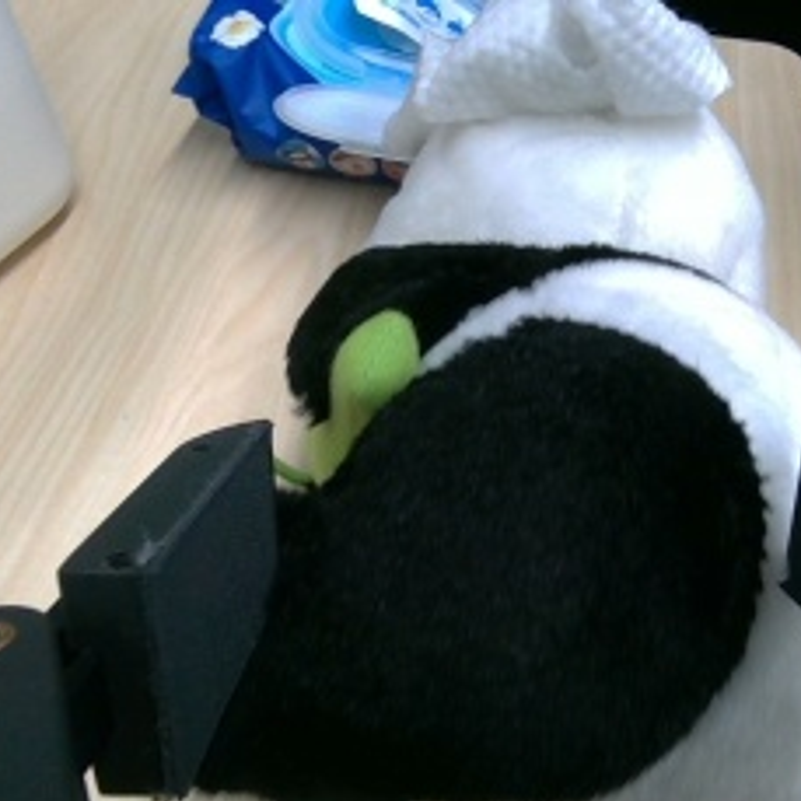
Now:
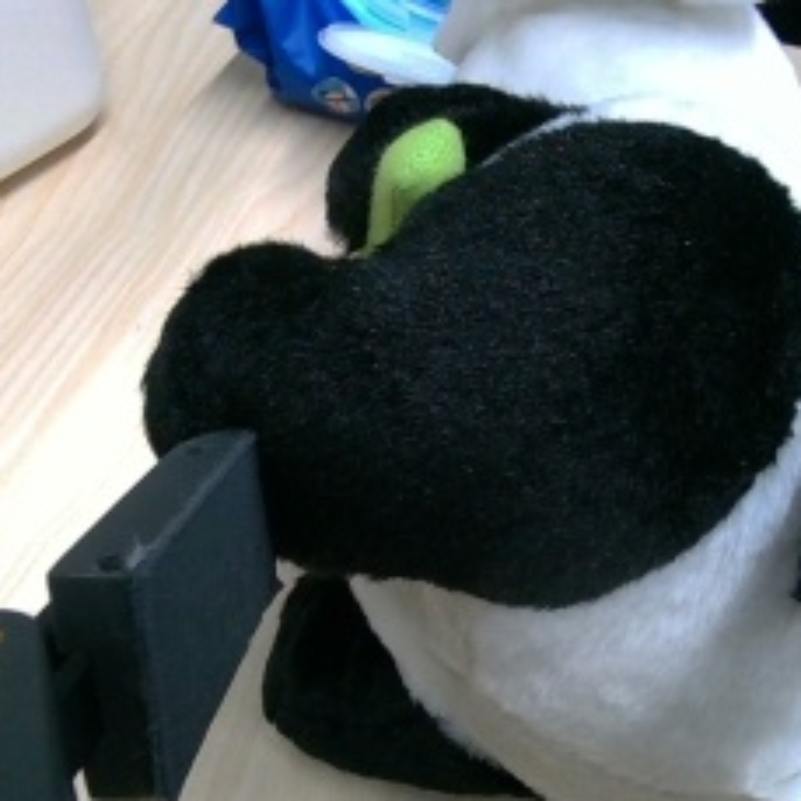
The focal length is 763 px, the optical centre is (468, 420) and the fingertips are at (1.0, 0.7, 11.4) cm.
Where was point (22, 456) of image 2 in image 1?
[27, 559]
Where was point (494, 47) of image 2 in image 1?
[443, 158]
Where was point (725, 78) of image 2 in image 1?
[669, 190]
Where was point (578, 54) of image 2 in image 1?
[526, 174]
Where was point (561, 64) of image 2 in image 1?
[510, 185]
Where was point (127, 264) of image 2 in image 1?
[111, 349]
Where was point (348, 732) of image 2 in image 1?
out of view
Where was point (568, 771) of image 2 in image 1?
out of view
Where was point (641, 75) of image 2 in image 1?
[587, 193]
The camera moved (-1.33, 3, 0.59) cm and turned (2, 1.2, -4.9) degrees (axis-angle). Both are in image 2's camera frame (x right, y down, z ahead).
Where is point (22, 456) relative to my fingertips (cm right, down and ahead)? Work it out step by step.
Match in image 1: (27, 559)
Lens distortion: small
Corrected for the turn = (27, 559) rotated by (-2, -1.2, 4.9) degrees = (-9, 549)
Disparity in y = 549 − 456 = 93 px
Pixels from centre = 549 − 420 = 129 px
Depth = (focal length × move down − pixels from centre × move ahead) / disparity = (763 × 3 − 129 × 0.59) / 93 = (2289 − 76.11) / 93 = 2212.89 / 93 = 23.8 cm
Right of the camera ≈ -14.1 cm
Down from the camera ≈ 1.1 cm
Offset = (right, down, depth) − fingertips = (-14.1, 1.1, 23.8) − (1.0, 0.7, 11.4) = (-15.1, 0.4, 12.4) cm
Would the fingertips close on that exact spot? no
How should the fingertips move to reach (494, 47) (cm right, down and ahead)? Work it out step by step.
Match in image 1: (443, 158)
Lens distortion: small
Corrected for the turn = (443, 158) rotated by (-2, -1.2, 4.9) degrees = (448, 185)
Disparity in y = 185 − 47 = 138 px
Pixels from centre = 185 − 420 = -235 px
Depth = (focal length × move down − pixels from centre × move ahead) / disparity = (763 × 3 − (-235) × 0.59) / 138 = (2289 − (-138.65)) / 138 = 2427.65 / 138 = 17.6 cm
Right of the camera = (x − centre x) × depth / focal length = (494 − 468) × 17.6 / 763 = 0.6 cm
Down from the camera = (y − centre y) × depth / focal length = (47 − 420) × 17.6 / 763 = -8.6 cm
Offset = (right, down, depth) − fingertips = (0.6, -8.6, 17.6) − (1.0, 0.7, 11.4) = (-0.4, -9.3, 6.2) cm
Would the fingertips close on that exact spot? no
